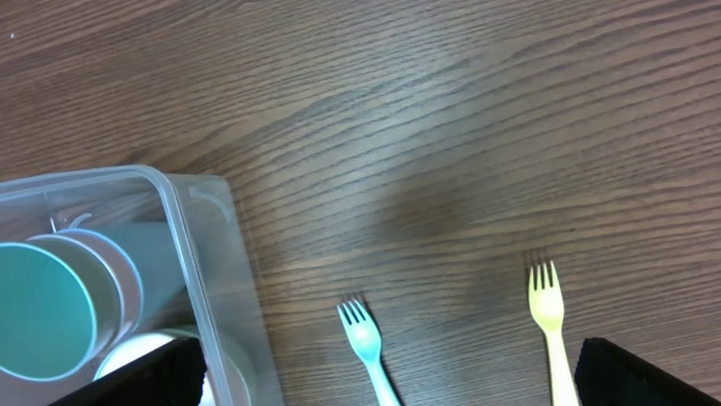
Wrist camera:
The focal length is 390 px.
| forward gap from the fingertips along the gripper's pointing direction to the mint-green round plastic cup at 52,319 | 9.6 centimetres |
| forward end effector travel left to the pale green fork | 17.8 centimetres |
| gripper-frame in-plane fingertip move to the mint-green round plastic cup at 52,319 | Left 18.1 centimetres, down 6.7 centimetres |
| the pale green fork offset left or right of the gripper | Right 12.3 centimetres |
